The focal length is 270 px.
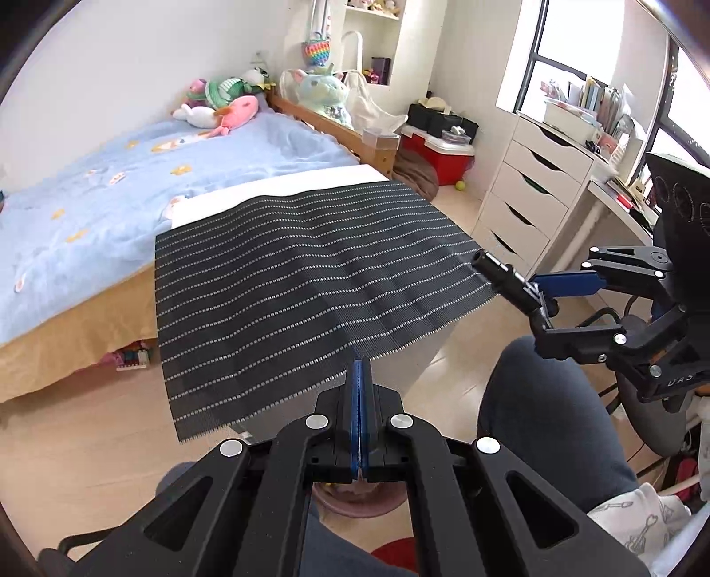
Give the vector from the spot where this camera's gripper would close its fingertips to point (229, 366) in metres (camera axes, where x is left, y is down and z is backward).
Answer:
(0.112, 0.022, -0.083)

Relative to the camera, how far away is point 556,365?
0.837 ft

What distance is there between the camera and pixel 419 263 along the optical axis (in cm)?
32.8

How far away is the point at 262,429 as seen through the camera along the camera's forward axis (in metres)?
0.375

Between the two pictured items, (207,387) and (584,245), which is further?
(584,245)

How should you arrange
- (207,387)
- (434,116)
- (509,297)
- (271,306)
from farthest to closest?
1. (434,116)
2. (271,306)
3. (207,387)
4. (509,297)

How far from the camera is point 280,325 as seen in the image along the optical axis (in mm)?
244

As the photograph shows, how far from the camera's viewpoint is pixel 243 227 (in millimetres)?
328

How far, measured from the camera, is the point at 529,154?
0.736 meters

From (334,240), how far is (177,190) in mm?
462

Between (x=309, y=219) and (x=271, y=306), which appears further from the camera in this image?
(x=309, y=219)

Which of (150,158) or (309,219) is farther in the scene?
(150,158)

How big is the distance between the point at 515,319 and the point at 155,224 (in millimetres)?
1199

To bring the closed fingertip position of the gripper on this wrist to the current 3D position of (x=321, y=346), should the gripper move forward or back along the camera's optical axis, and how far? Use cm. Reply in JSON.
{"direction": "forward", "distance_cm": 10.4}

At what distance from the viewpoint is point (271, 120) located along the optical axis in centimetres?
87.6

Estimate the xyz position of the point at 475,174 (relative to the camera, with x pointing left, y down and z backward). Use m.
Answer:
(-0.777, -0.840, -1.550)

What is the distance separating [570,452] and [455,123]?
5.677 feet

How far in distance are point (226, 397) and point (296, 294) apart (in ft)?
0.397

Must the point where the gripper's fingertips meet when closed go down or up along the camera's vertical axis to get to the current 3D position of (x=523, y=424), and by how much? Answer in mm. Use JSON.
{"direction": "down", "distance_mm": 107}

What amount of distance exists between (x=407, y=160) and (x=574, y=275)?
155.6 centimetres

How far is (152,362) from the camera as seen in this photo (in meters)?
0.654

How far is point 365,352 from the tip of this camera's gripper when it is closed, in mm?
106

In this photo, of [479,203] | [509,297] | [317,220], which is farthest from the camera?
[479,203]

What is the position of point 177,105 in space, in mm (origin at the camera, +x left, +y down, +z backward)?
(935, -1012, -904)

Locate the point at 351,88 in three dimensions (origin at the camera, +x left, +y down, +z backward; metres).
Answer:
(0.038, -1.170, -1.166)

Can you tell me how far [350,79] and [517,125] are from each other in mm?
936

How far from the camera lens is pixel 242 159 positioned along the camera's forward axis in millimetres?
662
